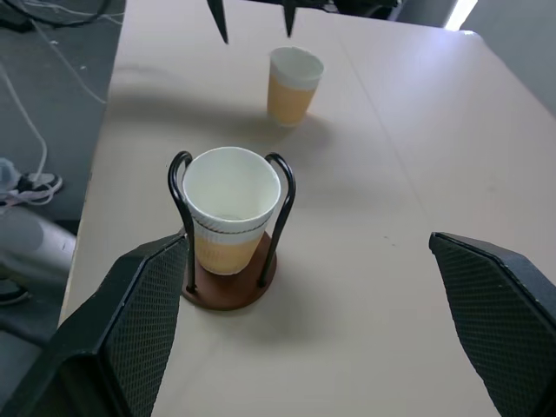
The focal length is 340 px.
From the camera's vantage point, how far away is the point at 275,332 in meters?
0.309

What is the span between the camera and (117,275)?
0.235ft

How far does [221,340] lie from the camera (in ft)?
0.969

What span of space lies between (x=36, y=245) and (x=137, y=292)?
18.11 inches

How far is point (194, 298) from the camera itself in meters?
0.302

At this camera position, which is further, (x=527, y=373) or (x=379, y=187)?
(x=379, y=187)

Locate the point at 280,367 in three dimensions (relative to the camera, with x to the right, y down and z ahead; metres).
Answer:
(0.005, 0.134, 0.293)

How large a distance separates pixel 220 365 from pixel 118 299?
0.808 ft

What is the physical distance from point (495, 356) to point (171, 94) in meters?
0.481

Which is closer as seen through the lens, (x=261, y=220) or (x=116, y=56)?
(x=261, y=220)

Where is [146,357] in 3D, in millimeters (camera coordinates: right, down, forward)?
(-27, 31, 71)

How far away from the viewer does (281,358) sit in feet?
0.975

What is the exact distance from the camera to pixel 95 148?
39.6 cm

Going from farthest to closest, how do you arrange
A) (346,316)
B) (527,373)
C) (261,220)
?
(346,316) → (261,220) → (527,373)

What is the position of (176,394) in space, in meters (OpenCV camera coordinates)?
(-0.076, 0.143, 0.265)

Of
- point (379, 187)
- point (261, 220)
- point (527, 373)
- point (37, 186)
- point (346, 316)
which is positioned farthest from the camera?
point (37, 186)

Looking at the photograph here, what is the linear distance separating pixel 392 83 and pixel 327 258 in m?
0.395

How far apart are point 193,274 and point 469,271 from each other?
236 mm

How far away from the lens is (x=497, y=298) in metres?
0.074

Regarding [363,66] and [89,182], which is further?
[363,66]

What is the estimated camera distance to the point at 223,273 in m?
0.308

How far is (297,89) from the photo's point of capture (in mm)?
424

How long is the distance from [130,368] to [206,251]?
8.18 inches
